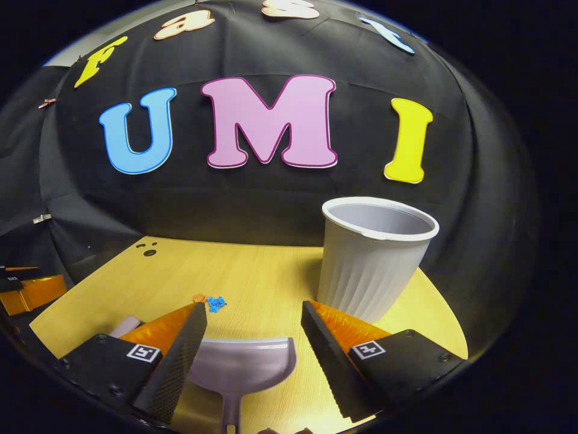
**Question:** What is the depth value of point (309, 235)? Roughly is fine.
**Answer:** 65 cm

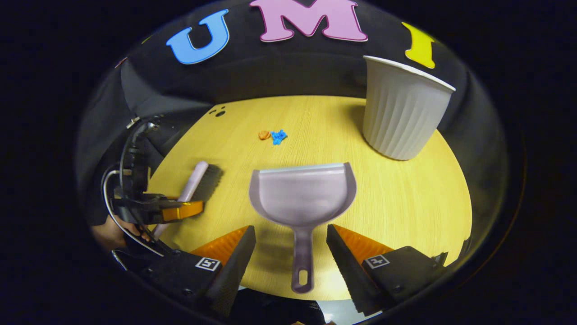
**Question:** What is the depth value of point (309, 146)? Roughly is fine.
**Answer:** 36 cm

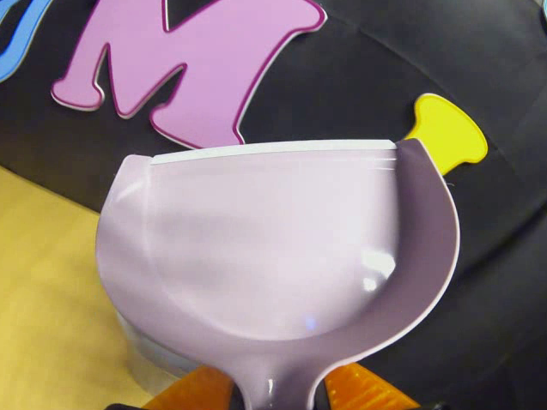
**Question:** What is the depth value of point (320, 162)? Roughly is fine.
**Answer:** 18 cm

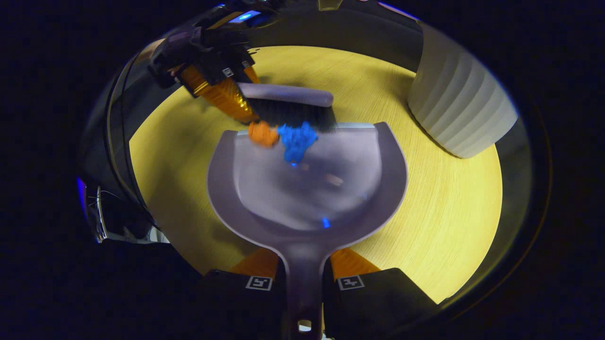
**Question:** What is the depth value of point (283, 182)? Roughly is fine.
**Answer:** 16 cm

